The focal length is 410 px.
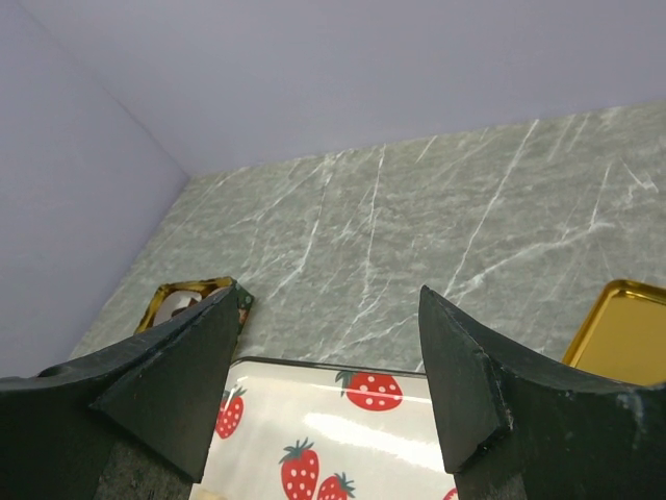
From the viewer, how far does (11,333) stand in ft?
2.334

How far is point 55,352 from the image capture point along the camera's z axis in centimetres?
76.7

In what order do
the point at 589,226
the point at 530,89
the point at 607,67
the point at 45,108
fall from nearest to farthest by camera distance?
the point at 589,226 < the point at 607,67 < the point at 530,89 < the point at 45,108

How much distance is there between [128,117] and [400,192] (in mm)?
660

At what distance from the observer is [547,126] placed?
557 mm

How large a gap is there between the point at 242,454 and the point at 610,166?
54.2 centimetres

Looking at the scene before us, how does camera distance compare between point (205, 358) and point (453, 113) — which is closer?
point (205, 358)

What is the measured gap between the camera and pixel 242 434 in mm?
482

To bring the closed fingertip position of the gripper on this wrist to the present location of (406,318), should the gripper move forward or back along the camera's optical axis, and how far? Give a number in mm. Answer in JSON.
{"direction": "forward", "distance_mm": 330}

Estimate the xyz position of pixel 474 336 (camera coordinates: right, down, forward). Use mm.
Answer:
(31, 21, 96)

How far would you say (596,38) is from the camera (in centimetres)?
47.4

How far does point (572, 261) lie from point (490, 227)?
104 millimetres

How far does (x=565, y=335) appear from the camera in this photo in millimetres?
385

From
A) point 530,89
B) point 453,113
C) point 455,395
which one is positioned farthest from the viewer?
point 453,113

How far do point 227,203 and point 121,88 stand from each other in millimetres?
327

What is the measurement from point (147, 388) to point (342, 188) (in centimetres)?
62.3

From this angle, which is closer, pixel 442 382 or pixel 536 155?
pixel 442 382

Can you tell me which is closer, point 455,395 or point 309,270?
point 455,395

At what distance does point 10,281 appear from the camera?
713 mm

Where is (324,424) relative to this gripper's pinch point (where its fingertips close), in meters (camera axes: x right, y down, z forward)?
(-0.013, 0.172, 0.292)

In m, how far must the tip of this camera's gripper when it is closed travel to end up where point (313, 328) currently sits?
0.395

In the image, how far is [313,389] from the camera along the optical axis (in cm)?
47.5

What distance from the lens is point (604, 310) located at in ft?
1.239

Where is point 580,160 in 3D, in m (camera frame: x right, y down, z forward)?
(0.294, -0.107, 0.498)

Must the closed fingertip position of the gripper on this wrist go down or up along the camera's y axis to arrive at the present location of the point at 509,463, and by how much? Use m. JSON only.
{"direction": "down", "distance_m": 0.019}

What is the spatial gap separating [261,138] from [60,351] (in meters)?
0.564

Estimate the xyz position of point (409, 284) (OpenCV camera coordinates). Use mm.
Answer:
(84, 45, 505)
